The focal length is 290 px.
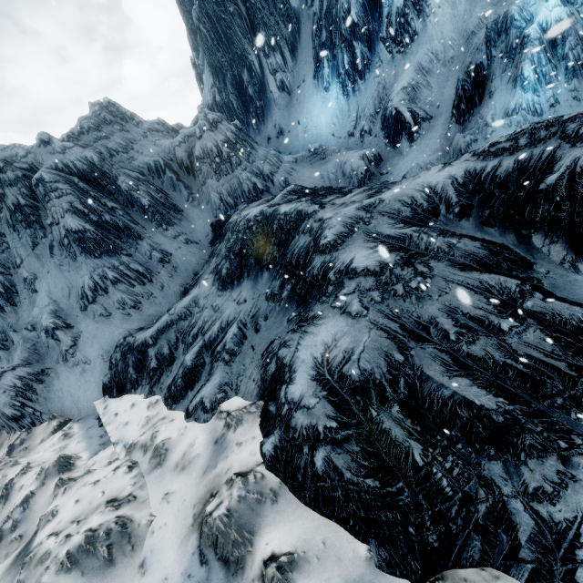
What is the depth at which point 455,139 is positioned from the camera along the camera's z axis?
12820 mm

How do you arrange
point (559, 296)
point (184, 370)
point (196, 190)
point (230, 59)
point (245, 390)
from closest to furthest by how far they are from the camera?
point (559, 296) → point (245, 390) → point (184, 370) → point (196, 190) → point (230, 59)

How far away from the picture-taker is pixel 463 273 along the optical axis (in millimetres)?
5398

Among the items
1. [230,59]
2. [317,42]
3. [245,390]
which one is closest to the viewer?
[245,390]

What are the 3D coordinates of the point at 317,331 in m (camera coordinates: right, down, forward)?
(0.54, 0.83, 6.08)

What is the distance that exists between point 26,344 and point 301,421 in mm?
14329

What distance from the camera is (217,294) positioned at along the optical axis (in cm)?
1087

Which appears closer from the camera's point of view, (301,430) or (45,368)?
(301,430)

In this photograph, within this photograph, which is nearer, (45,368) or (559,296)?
(559,296)

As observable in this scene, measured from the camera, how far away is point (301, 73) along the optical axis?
23.8 metres

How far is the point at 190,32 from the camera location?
111 feet

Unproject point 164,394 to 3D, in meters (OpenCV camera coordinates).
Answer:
(-4.07, 3.31, 9.34)

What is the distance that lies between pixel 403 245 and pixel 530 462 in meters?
4.24

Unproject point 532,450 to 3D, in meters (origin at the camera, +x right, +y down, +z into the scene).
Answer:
(3.02, 1.99, 3.65)

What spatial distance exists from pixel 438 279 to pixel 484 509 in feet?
11.5

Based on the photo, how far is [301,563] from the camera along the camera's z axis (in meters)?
3.97

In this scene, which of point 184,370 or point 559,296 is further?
point 184,370

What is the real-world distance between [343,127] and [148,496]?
22447 mm

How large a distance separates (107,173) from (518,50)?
745 inches

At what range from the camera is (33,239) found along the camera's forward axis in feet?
49.3

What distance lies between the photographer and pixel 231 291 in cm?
1037

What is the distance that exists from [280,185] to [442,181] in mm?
11215

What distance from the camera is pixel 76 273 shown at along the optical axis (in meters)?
14.2
